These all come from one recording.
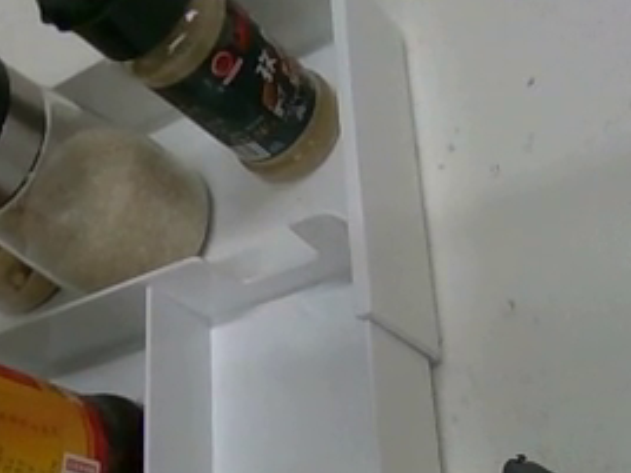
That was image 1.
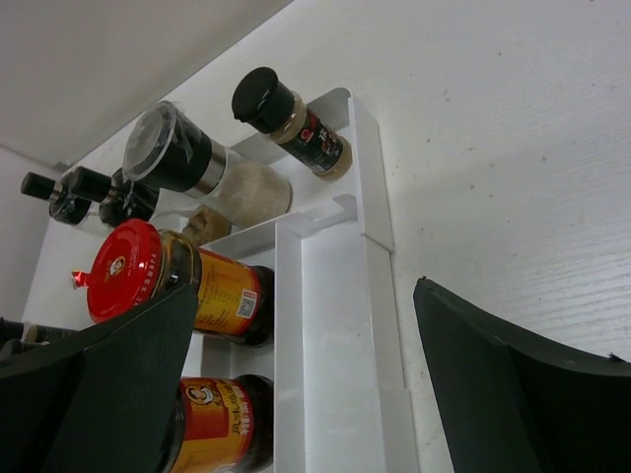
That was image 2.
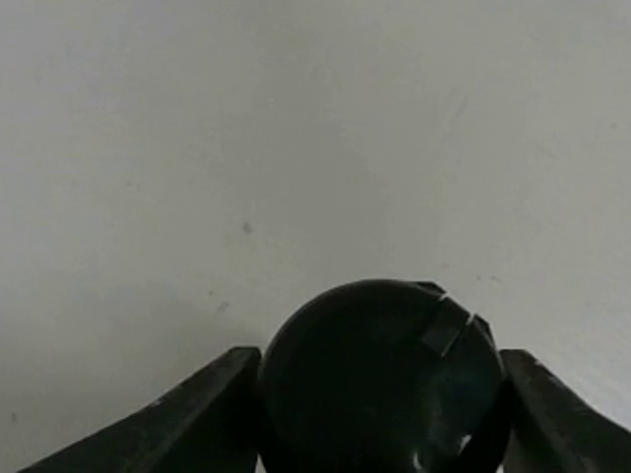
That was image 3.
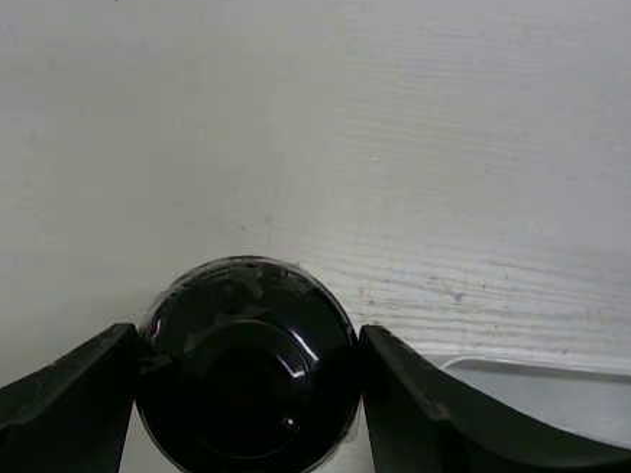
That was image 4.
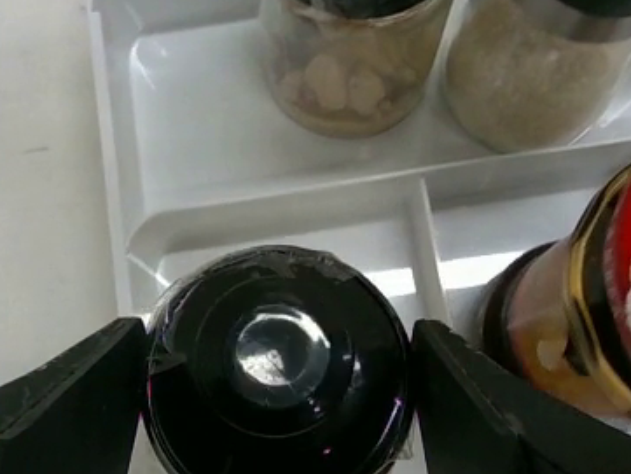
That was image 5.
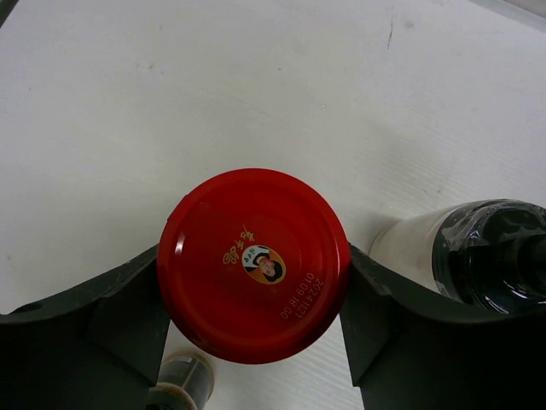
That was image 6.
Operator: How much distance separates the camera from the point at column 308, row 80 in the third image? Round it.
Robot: The distance between the lens and the point at column 308, row 80 in the third image is 0.25 m.
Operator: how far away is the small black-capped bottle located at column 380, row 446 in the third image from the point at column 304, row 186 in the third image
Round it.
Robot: The direct distance between the point at column 304, row 186 in the third image and the small black-capped bottle located at column 380, row 446 in the third image works out to 0.13 m.
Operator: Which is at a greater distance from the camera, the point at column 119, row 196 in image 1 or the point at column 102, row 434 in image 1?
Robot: Of the two, the point at column 119, row 196 in image 1 and the point at column 102, row 434 in image 1, the farther is the point at column 119, row 196 in image 1.
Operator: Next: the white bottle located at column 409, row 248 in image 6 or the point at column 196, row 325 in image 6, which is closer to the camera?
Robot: Measured from the camera, the closer of the white bottle located at column 409, row 248 in image 6 and the point at column 196, row 325 in image 6 is the point at column 196, row 325 in image 6.
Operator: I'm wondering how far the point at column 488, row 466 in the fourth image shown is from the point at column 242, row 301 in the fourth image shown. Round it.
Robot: The distance of the point at column 242, row 301 in the fourth image shown from the point at column 488, row 466 in the fourth image shown is about 0.08 m.
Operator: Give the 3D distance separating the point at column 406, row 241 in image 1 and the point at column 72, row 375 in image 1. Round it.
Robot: The distance of the point at column 406, row 241 in image 1 from the point at column 72, row 375 in image 1 is about 0.15 m.
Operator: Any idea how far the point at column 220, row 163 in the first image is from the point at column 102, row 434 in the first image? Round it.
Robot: The direct distance between the point at column 220, row 163 in the first image and the point at column 102, row 434 in the first image works out to 0.12 m.
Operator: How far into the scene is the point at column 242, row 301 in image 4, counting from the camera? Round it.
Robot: The range from the camera to the point at column 242, row 301 in image 4 is 0.13 m.
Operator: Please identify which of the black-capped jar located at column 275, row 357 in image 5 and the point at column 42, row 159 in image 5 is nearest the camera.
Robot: Between the point at column 42, row 159 in image 5 and the black-capped jar located at column 275, row 357 in image 5, the nearer to the camera turns out to be the black-capped jar located at column 275, row 357 in image 5.
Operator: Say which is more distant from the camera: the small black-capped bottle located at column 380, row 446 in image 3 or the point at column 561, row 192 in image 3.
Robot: From the camera's viewpoint, the farther of the small black-capped bottle located at column 380, row 446 in image 3 and the point at column 561, row 192 in image 3 is the point at column 561, row 192 in image 3.
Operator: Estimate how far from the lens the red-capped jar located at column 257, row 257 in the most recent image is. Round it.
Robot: Looking through the camera, the red-capped jar located at column 257, row 257 in the most recent image is about 0.11 m away.
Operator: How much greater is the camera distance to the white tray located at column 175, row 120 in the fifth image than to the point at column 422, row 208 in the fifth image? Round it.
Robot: Seen from the camera, the white tray located at column 175, row 120 in the fifth image lies further off than the point at column 422, row 208 in the fifth image by about 0.04 m.
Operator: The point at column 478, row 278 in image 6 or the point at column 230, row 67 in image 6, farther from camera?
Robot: Comparing the point at column 478, row 278 in image 6 with the point at column 230, row 67 in image 6, the object at greater depth is the point at column 230, row 67 in image 6.
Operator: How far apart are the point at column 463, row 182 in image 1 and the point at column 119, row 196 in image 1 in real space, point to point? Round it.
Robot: The distance of the point at column 463, row 182 in image 1 from the point at column 119, row 196 in image 1 is about 0.11 m.
